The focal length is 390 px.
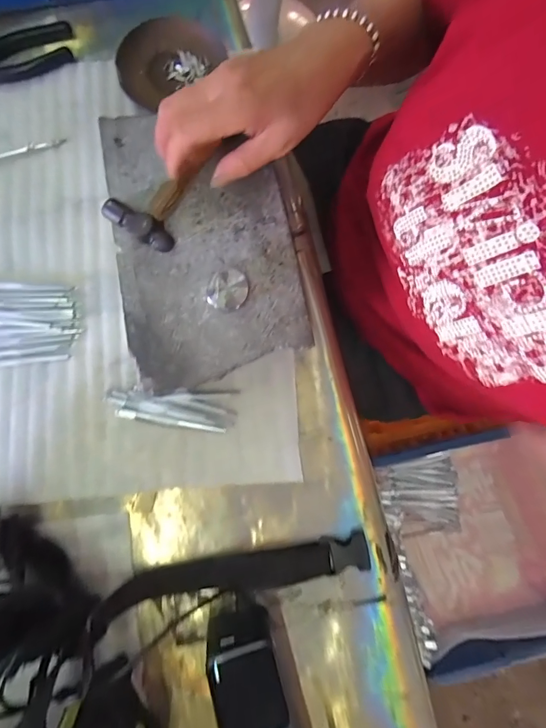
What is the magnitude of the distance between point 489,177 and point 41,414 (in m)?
0.40

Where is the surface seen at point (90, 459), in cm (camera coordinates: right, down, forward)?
(-16.8, 8.1, 35.3)

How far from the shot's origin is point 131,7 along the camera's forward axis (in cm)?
36.1

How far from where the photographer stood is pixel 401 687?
40.2cm

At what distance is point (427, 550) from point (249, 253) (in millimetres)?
584

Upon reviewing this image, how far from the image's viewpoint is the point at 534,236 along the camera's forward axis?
8.62 inches

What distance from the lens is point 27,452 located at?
1.134ft

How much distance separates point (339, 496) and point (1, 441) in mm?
311

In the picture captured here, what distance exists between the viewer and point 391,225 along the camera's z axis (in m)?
0.28

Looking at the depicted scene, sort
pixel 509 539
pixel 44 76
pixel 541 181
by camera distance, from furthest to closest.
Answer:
1. pixel 509 539
2. pixel 44 76
3. pixel 541 181

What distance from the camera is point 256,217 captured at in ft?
1.04

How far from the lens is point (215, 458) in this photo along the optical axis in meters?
0.37

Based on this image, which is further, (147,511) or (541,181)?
(147,511)

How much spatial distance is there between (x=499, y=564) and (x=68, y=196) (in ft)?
2.66

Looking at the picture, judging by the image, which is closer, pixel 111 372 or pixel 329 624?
pixel 111 372

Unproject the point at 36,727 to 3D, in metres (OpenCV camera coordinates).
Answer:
(-0.157, 0.228, 0.284)

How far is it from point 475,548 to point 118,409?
623 mm

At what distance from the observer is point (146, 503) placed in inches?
14.40

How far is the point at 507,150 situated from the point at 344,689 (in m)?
0.43

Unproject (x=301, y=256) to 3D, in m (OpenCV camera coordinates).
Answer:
(0.027, -0.115, 0.384)

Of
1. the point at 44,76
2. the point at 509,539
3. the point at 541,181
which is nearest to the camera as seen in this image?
the point at 541,181

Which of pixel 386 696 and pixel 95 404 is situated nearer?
pixel 95 404

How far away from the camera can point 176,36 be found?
1.132ft
